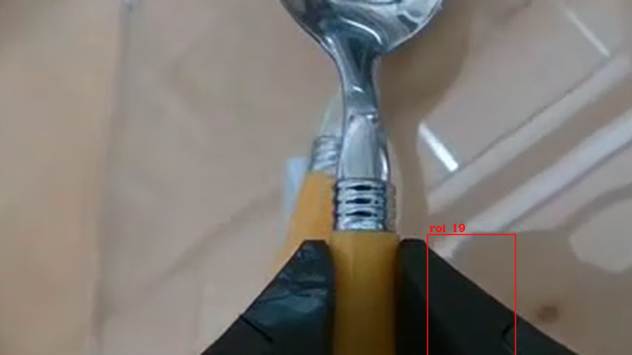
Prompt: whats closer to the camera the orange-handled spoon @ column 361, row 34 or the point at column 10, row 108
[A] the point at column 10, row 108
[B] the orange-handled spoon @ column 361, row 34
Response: B

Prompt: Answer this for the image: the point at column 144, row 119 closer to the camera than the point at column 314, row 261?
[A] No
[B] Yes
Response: A

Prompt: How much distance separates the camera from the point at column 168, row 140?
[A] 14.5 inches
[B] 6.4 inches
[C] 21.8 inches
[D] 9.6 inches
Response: B

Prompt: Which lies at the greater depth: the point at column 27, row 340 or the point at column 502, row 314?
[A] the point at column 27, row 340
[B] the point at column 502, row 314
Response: A

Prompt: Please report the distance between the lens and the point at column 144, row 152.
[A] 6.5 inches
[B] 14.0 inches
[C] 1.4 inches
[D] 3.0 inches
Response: A

